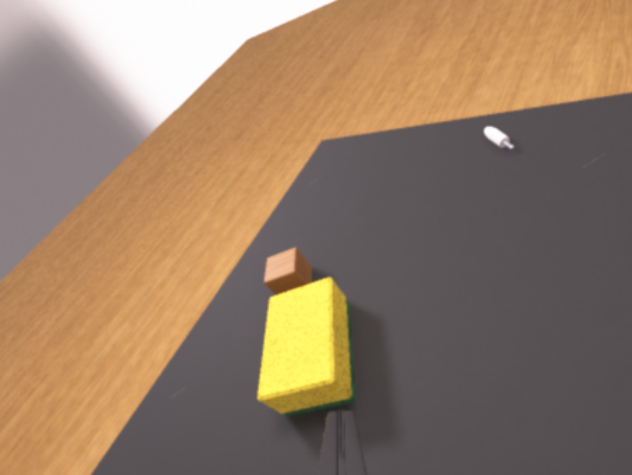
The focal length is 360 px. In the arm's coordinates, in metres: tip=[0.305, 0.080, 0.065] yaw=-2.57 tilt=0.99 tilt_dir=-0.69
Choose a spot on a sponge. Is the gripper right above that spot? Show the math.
Sponge: pixel (308, 350)
Going straight down, the gripper lands at: (416, 473)
Error right in the image: about -0.054 m
Error up in the image: about 0.074 m
Image right, in the arm's axes = (cos(yaw), sin(yaw)) = (cos(-2.57), sin(-2.57)) = (-0.841, -0.541)
Image up, in the arm's axes = (-sin(yaw), cos(yaw)) = (0.541, -0.841)
Move = error right * image right + error up * image up = -0.054 * (-0.841, -0.541) + 0.074 * (0.541, -0.841) = (0.085, -0.033) m
Goal = tip + move = (0.305, 0.080) + (0.085, -0.033) = (0.390, 0.047) m
Distance to move = sqrt(0.085^2 + (-0.033)^2) = 0.091 m
Lined up (within 0.02 m)? 0.091 >= 0.02, so no
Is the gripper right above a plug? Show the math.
Plug: pixel (499, 138)
Going straight down, the gripper lands at: (416, 473)
Error right in the image: about 0.120 m
Error up in the image: about 0.262 m
Image right, in the arm's axes = (cos(yaw), sin(yaw)) = (cos(-2.57), sin(-2.57)) = (-0.841, -0.541)
Image up, in the arm's axes = (-sin(yaw), cos(yaw)) = (0.541, -0.841)
Move = error right * image right + error up * image up = 0.120 * (-0.841, -0.541) + 0.262 * (0.541, -0.841) = (0.041, -0.285) m
Goal = tip + move = (0.305, 0.080) + (0.041, -0.285) = (0.346, -0.205) m
Distance to move = sqrt(0.041^2 + (-0.285)^2) = 0.288 m
Lined up (within 0.02 m)? 0.288 >= 0.02, so no
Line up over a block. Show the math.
Block: pixel (287, 272)
Going straight down, the gripper lands at: (416, 473)
Error right in the image: about -0.081 m
Error up in the image: about 0.158 m
Image right, in the arm's axes = (cos(yaw), sin(yaw)) = (cos(-2.57), sin(-2.57)) = (-0.841, -0.541)
Image up, in the arm's axes = (-sin(yaw), cos(yaw)) = (0.541, -0.841)
Move = error right * image right + error up * image up = -0.081 * (-0.841, -0.541) + 0.158 * (0.541, -0.841) = (0.154, -0.089) m
Goal = tip + move = (0.305, 0.080) + (0.154, -0.089) = (0.459, -0.009) m
Distance to move = sqrt(0.154^2 + (-0.089)^2) = 0.178 m
Already lined up (within 0.02 m)? 0.178 >= 0.02, so no
